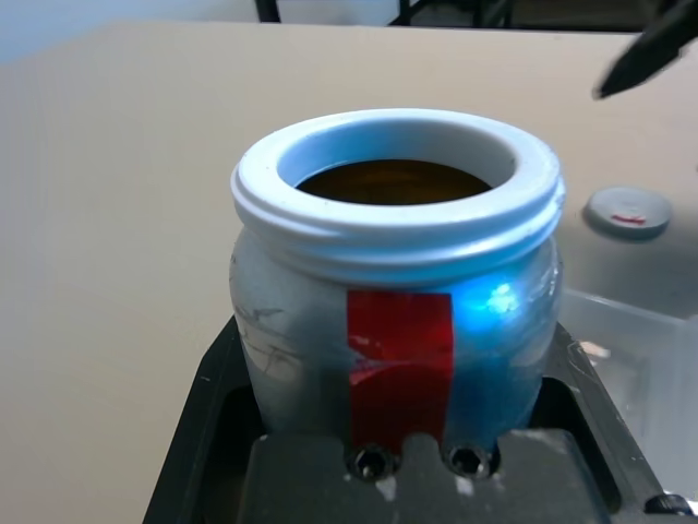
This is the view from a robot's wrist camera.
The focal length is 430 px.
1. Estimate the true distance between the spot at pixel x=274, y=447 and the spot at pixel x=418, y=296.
Around 0.030 m.
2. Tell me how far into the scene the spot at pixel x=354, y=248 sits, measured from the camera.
Around 0.058 m.
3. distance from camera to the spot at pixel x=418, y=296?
Around 0.062 m.
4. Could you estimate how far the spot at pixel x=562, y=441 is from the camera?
Around 0.061 m.
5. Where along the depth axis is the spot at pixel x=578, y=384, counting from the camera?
Around 0.075 m.
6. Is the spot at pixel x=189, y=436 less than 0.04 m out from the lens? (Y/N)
N.
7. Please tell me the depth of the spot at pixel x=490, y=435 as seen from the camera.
Around 0.071 m.
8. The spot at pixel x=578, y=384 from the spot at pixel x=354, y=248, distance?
Around 0.049 m.
